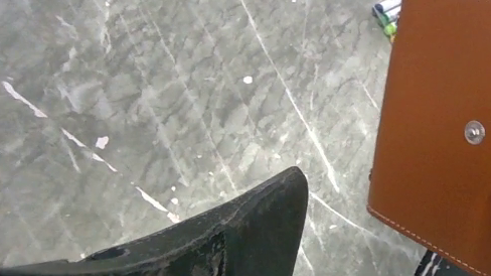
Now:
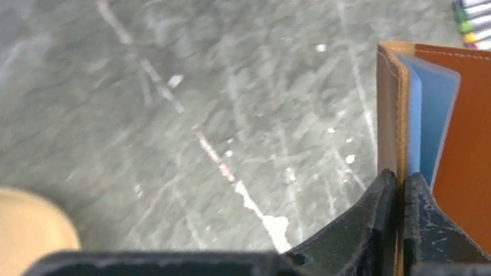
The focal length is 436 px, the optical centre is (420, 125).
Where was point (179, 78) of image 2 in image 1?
[105, 139]
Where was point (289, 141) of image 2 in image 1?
[235, 175]
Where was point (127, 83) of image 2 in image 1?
[50, 155]
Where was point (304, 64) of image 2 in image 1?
[234, 99]
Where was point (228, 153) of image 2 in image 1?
[174, 201]
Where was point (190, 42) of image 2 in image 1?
[110, 102]
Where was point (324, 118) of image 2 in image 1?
[267, 145]
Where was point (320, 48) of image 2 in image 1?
[247, 80]
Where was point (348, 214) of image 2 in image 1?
on the gripper
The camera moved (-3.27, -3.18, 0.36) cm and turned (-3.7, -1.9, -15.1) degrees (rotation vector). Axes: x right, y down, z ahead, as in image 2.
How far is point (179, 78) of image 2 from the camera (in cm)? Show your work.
Same point in image 1: (105, 139)
Lens distortion: small
With the camera's turn undone = (105, 139) rotated by (3.7, 1.9, 15.1) degrees = (135, 32)
Disparity in y = 32 - 78 = -46 px
Pixels from centre = 32 - 125 = -93 px
Depth = (focal length · move down - pixels from centre · move ahead) / disparity = (436 · (-3.18) - (-93) · 0.36) / (-46) = (-1386.48 - (-33.48)) / (-46) = -1353 / (-46) = 29.4 cm
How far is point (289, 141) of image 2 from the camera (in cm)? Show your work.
Same point in image 1: (235, 175)
Lens distortion: small
With the camera's turn undone = (235, 175) rotated by (3.7, 1.9, 15.1) degrees = (249, 99)
Disparity in y = 99 - 141 = -42 px
Pixels from centre = 99 - 125 = -26 px
Depth = (focal length · move down - pixels from centre · move ahead) / disparity = (436 · (-3.18) - (-26) · 0.36) / (-42) = (-1386.48 - (-9.36)) / (-42) = -1377.12 / (-42) = 32.8 cm
